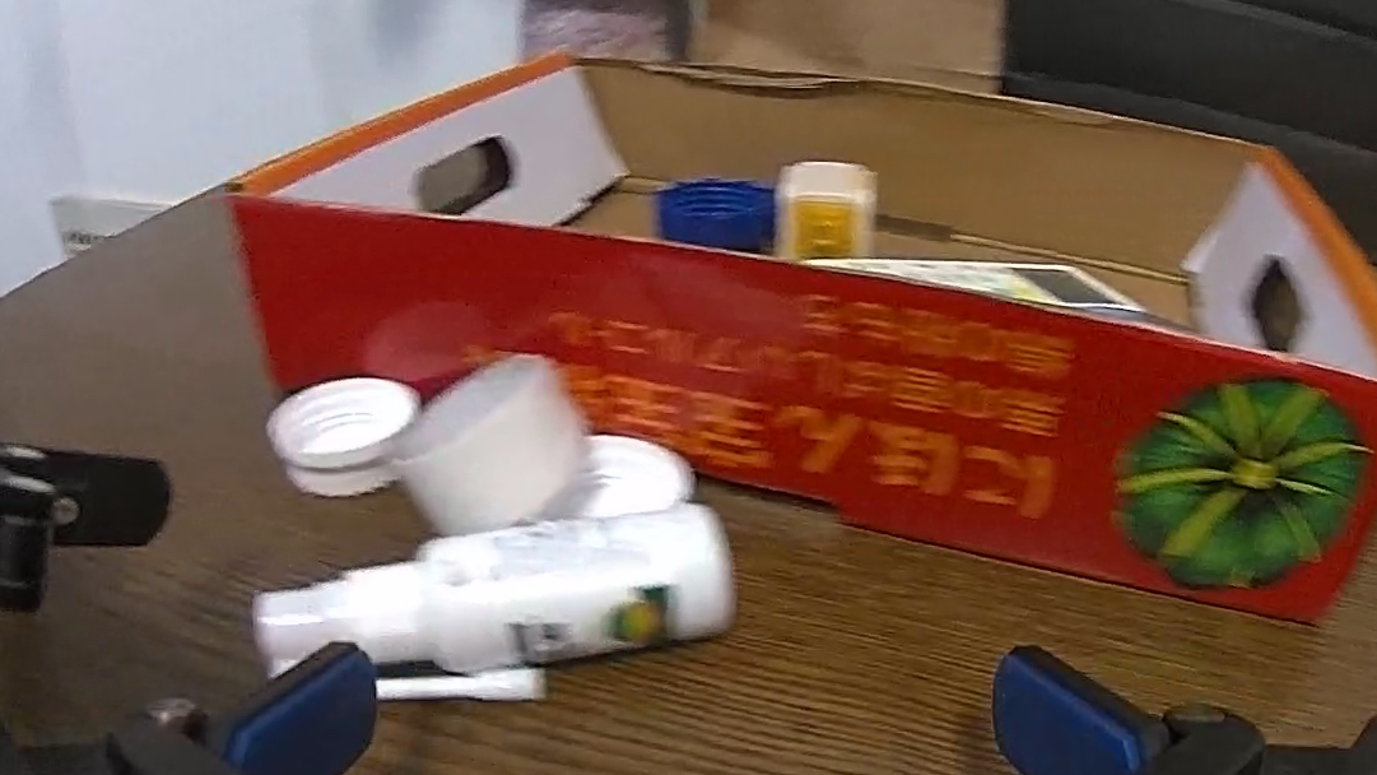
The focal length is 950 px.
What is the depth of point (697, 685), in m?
0.190
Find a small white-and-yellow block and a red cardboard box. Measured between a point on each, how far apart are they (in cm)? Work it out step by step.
Small white-and-yellow block: pixel (823, 223), depth ≈ 33.9 cm
Red cardboard box: pixel (940, 451), depth ≈ 21.2 cm
Gap in the image plane ≈ 8.1 cm
Depth gap = 33.9 − 21.2 = 12.7 cm
Distance = √(gap in the image plane² + depth gap²) = √(8.1² + 12.7²) = 15.1 cm
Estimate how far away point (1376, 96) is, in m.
0.384
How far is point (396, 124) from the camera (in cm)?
32.3
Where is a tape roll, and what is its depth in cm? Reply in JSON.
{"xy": [496, 459], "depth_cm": 20.7}
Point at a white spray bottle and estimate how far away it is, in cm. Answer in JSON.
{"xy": [506, 593], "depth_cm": 18.0}
